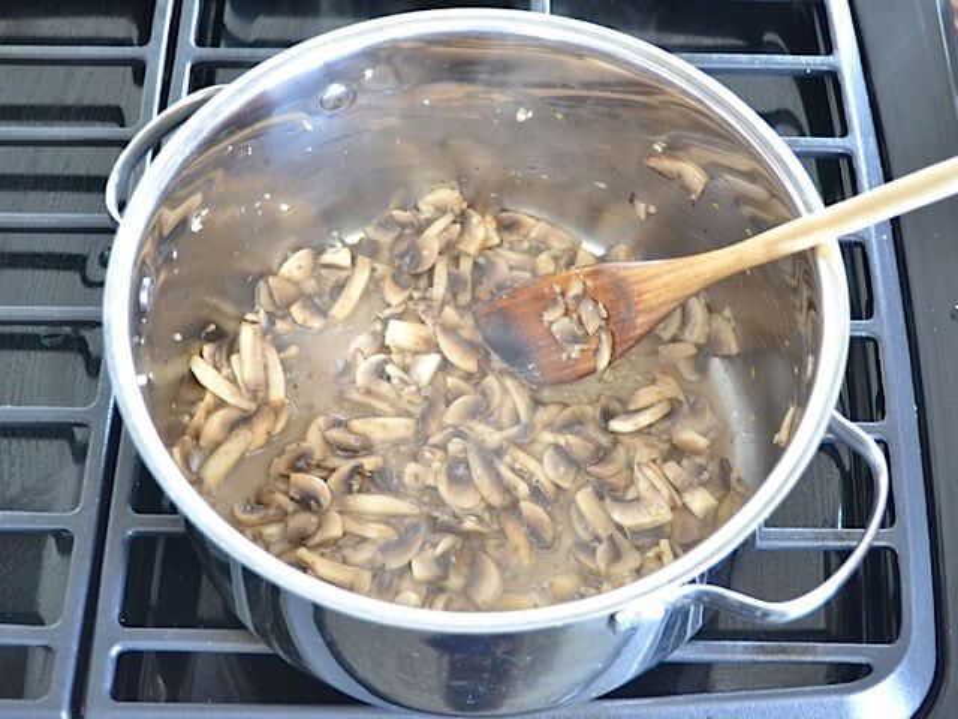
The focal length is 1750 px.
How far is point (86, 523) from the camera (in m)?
0.623
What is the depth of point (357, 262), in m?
0.739
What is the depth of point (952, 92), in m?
0.704
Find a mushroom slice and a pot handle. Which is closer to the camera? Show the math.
Mushroom slice: pixel (377, 505), depth ~ 66.3 cm
Pot handle: pixel (818, 592), depth ~ 55.4 cm
Depths: 55.4 < 66.3
Closer to the camera: pot handle
